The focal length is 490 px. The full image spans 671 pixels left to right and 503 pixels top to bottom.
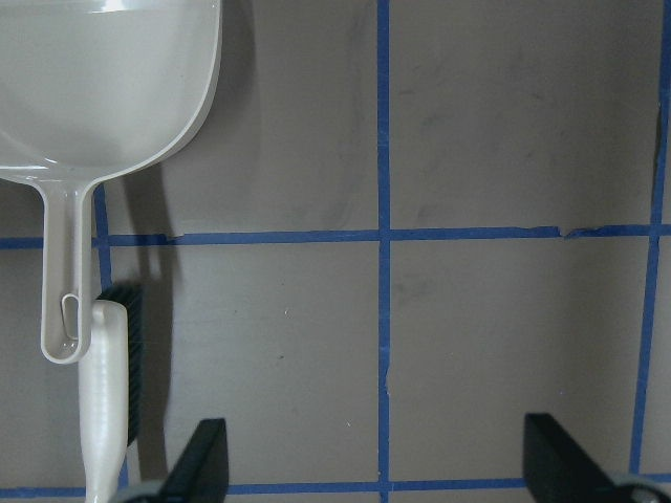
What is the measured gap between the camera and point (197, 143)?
1.352ft

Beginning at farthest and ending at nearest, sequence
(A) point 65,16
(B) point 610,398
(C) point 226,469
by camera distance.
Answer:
(B) point 610,398 → (A) point 65,16 → (C) point 226,469

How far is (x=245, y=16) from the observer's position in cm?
39.9

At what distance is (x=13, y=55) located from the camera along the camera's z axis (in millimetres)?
396

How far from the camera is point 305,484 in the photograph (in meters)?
0.450

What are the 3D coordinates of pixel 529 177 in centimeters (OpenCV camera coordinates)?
(16.5, -6.4, 41.6)

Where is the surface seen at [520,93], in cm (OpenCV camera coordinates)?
(15.3, -13.3, 40.6)

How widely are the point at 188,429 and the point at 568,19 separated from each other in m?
0.483

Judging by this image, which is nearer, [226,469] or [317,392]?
[226,469]

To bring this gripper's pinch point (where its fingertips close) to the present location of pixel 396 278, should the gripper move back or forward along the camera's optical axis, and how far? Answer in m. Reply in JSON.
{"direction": "forward", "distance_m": 0.267}

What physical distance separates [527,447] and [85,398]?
353 millimetres

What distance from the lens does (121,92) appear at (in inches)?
15.89

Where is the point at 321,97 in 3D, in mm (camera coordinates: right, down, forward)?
(-13, -130, 407)

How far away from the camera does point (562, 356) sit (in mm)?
437

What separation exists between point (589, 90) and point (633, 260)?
0.152 metres

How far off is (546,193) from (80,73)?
0.404 metres

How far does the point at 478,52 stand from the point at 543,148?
97 millimetres

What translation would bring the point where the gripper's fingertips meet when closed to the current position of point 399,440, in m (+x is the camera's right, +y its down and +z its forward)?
(0.046, 0.114, 0.285)

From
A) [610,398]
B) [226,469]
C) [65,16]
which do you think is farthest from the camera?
[610,398]

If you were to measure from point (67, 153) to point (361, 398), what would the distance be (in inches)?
13.07

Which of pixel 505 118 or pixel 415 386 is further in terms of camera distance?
pixel 415 386

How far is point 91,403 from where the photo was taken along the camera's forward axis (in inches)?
15.05

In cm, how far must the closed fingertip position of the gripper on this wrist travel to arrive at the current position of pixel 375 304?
27.1

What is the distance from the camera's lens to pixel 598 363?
438 millimetres

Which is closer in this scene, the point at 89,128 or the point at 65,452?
the point at 89,128

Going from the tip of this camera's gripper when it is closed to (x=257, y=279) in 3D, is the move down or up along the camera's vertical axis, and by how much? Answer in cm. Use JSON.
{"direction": "up", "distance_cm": 3.5}

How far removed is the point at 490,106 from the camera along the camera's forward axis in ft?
1.338
